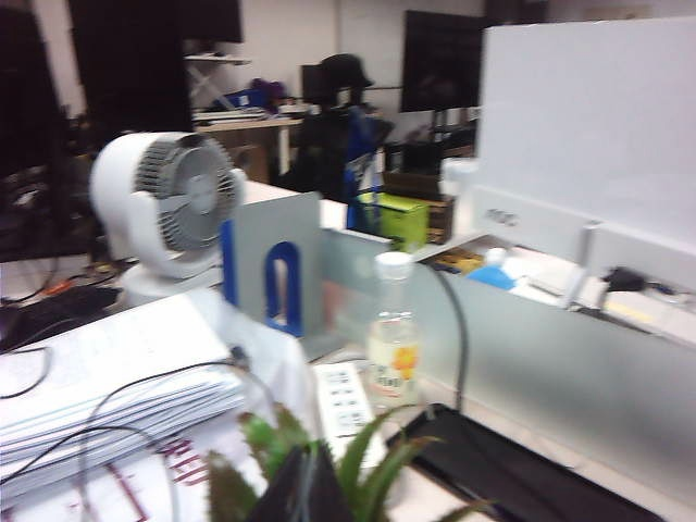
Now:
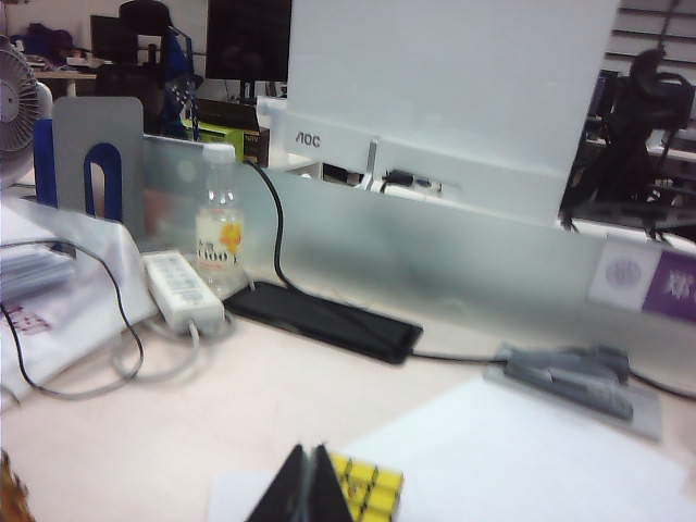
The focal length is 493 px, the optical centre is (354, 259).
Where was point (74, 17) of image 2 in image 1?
[287, 69]
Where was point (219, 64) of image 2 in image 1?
[412, 96]
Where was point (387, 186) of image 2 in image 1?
[608, 293]
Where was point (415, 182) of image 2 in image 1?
[650, 286]
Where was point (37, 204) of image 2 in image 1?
[222, 301]
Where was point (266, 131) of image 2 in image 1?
[453, 199]
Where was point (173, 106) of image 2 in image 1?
[355, 186]
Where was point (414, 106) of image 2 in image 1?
[651, 187]
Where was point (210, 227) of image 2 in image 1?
[382, 350]
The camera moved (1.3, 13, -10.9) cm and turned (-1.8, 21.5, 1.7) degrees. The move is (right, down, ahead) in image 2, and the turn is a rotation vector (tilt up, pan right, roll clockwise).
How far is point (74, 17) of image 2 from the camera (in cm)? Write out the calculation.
Match in image 1: (287, 69)
Lens distortion: small
Corrected for the turn = (287, 69) rotated by (1.8, -21.5, -1.7) degrees = (68, 28)
Shift in y = 28 − 17 = 11 px
Pixels from centre = 28 − 259 = -231 px
Depth = (focal length × move down − pixels from centre × move ahead) ÷ shift = (493 × 13 − (-231) × (-10.9)) ÷ 11 = (6409 − 2517.9) ÷ 11 = 3891.1 ÷ 11 = 353.7 cm
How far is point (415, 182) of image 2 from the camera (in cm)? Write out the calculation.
Match in image 1: (650, 286)
Lens distortion: small
Corrected for the turn = (650, 286) rotated by (1.8, -21.5, -1.7) degrees = (437, 263)
Shift in y = 263 − 182 = 81 px
Pixels from centre = 263 − 259 = 4 px
Depth = (focal length × move down − pixels from centre × move ahead) ÷ shift = (493 × 13 − 4 × (-10.9)) ÷ 81 = (6409 − (-43.6)) ÷ 81 = 6452.6 ÷ 81 = 79.7 cm
